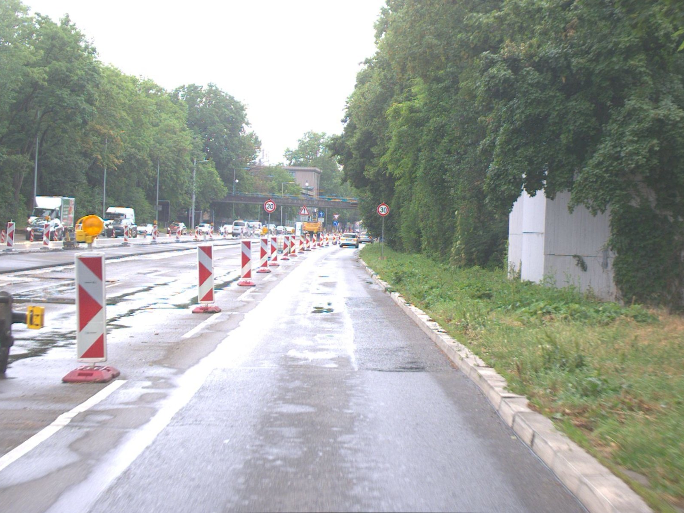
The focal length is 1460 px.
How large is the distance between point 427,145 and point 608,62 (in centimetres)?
2690

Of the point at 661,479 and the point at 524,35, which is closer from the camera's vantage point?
the point at 661,479

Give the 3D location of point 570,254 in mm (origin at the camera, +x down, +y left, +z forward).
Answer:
(-51, -5125, 32729)

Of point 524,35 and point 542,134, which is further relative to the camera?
point 524,35

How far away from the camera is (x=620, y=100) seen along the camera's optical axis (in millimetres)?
27939

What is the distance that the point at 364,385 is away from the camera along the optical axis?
47.6 feet

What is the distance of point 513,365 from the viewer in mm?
14993

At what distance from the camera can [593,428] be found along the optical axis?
35.0ft

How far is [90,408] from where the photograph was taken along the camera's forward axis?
1230cm

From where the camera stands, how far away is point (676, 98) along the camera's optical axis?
27259 mm

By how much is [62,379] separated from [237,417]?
3186 millimetres

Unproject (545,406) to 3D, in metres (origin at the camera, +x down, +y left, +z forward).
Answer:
(1.20, -1.64, 11.82)

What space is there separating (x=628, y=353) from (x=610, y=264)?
604 inches

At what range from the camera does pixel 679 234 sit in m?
27.7

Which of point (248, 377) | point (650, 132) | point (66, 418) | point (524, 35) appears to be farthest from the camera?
point (524, 35)

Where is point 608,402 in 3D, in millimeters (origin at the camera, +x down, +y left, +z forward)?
(1145, -2100, 11519)

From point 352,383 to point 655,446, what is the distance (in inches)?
226

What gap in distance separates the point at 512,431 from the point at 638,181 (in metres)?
17.4

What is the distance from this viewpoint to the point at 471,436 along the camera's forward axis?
36.9ft

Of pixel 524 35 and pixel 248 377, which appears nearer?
pixel 248 377

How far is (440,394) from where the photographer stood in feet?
45.1

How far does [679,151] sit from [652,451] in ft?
59.2

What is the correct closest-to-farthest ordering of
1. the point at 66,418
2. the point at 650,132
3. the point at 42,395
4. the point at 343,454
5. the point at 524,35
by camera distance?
the point at 343,454
the point at 66,418
the point at 42,395
the point at 650,132
the point at 524,35
